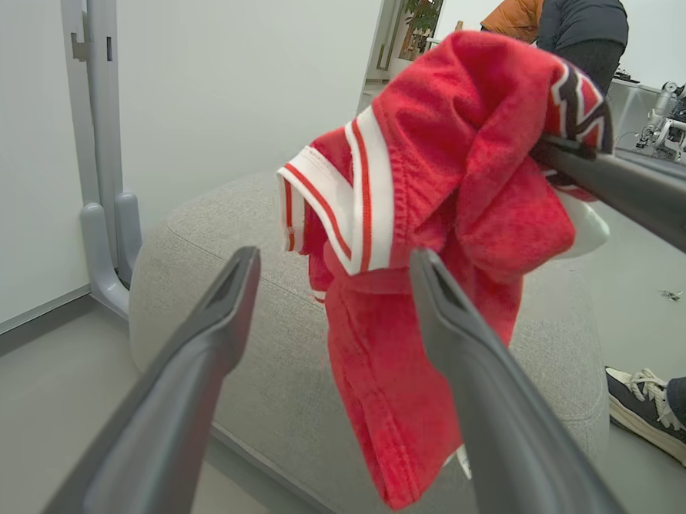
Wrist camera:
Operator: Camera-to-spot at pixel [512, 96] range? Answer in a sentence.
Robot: In this image, the depth of the spot at pixel [512, 96] is roughly 131 mm.
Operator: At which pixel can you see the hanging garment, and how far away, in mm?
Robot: [439, 228], 154 mm
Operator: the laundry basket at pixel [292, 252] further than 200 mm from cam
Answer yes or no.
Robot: I don't see a laundry basket.
